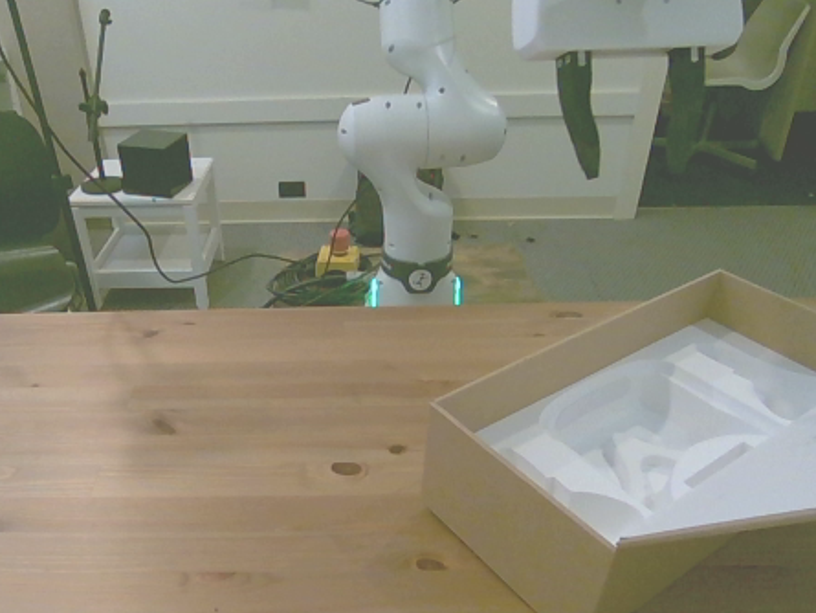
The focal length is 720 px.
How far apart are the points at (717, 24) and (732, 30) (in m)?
0.015
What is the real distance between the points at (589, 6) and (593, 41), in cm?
2.6
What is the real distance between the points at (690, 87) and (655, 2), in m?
0.076
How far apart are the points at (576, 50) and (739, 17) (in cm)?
15.1
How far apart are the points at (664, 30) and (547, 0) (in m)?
0.110
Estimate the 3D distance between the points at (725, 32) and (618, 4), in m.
0.102
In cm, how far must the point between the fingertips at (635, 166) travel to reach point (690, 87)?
7.7
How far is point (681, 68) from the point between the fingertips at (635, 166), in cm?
8.6
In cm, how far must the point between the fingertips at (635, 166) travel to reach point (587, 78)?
8.8
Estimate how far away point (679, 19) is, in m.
0.590
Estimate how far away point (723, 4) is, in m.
0.597
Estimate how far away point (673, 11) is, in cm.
58.8
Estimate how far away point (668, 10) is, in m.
0.587
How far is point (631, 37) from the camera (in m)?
0.582
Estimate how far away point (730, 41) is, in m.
0.605
